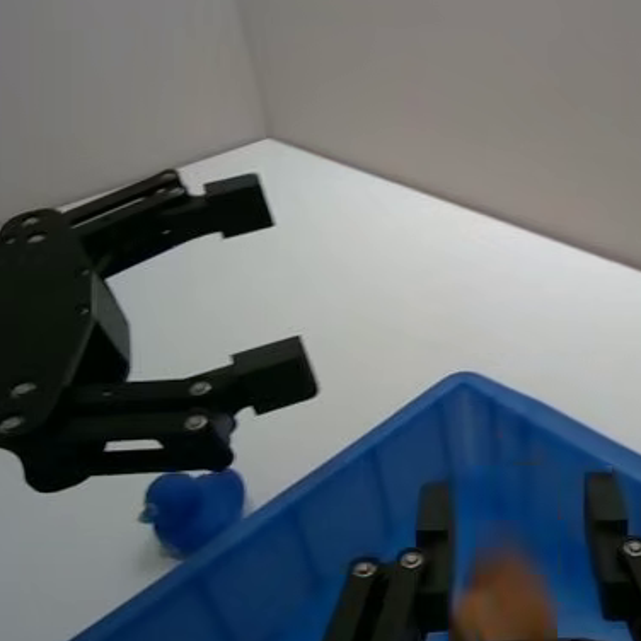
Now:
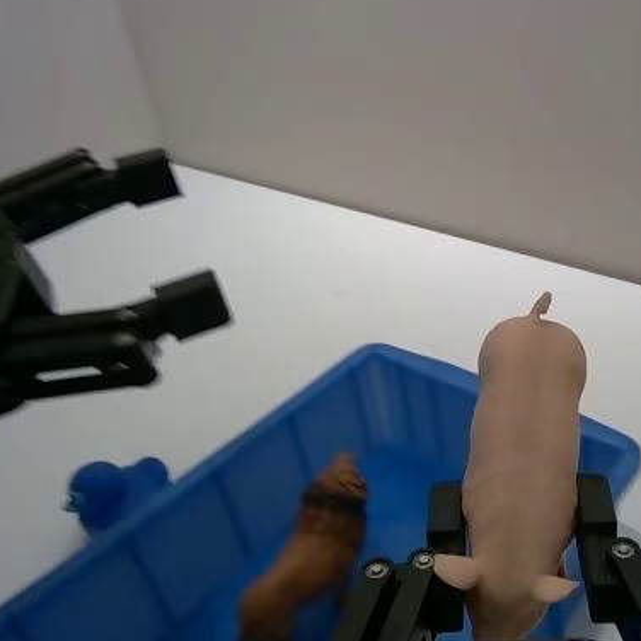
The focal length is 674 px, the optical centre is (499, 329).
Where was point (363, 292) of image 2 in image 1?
[454, 296]
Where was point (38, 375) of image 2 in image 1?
[103, 445]
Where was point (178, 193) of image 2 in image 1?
[270, 222]
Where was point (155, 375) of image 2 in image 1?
[231, 457]
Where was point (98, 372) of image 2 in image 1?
[165, 447]
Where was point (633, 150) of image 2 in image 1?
out of view
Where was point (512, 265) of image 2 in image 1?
[614, 278]
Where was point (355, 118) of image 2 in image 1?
[458, 108]
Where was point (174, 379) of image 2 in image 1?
hidden
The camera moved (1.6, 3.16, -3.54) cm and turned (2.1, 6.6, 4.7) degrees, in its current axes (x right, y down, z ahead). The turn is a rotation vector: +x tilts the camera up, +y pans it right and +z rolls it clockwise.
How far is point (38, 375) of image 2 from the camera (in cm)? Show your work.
In image 1: (103, 445)
Lens distortion: too large to triangulate
Depth ≈ 19.6 cm
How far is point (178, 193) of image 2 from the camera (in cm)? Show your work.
In image 1: (270, 222)
Lens distortion: small
Without the rotation = (270, 222) rotated by (-2.1, -6.6, -4.7) degrees = (173, 266)
Disparity in y = 266 − 193 = 73 px
Pixels from centre = 266 − 329 = -63 px
Depth = (focal length × move down − pixels from centre × move ahead) / disparity = (674 × 3.16 − (-63) × (-3.54)) / 73 = (2129.84 − 223.02) / 73 = 1906.82 / 73 = 26.1 cm
